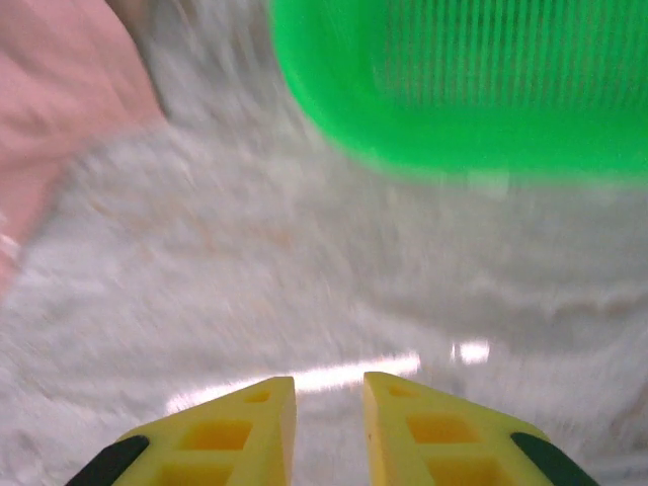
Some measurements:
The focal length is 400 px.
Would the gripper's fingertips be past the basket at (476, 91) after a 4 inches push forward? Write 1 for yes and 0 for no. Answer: 0
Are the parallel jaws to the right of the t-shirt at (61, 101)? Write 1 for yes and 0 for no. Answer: 1
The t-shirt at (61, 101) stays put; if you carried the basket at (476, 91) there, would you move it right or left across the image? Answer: Left.
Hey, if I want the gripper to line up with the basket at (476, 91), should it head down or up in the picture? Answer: Up.
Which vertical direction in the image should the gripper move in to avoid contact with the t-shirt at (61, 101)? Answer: Down.
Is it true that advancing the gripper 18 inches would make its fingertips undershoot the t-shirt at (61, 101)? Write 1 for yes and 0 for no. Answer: 0
